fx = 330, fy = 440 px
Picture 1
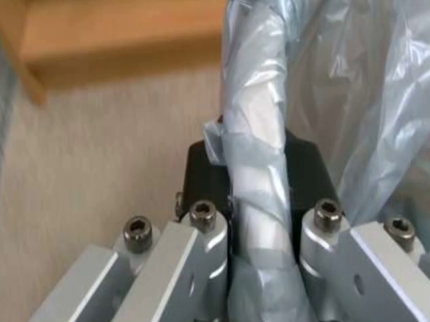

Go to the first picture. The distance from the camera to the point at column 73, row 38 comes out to 39 cm.
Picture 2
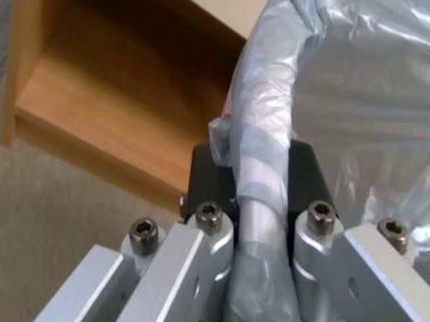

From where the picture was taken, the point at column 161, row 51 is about 55 cm away.
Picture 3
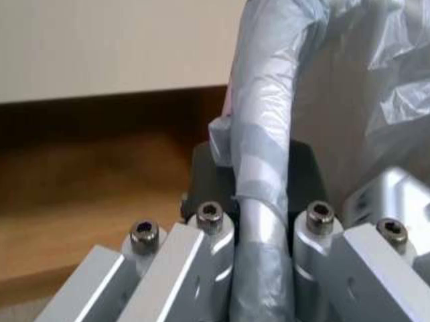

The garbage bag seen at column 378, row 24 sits 11 cm from the camera.
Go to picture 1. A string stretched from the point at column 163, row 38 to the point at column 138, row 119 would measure 9 cm.
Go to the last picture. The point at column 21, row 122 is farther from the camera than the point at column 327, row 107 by 44 cm.
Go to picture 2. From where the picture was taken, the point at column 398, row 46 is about 13 cm away.
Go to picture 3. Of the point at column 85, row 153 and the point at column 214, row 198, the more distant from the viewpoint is the point at column 85, row 153.
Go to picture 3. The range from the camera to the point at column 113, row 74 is 32 cm.
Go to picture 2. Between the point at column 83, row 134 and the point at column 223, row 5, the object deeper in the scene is the point at column 83, row 134.
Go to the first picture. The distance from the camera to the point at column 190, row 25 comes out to 39 cm.
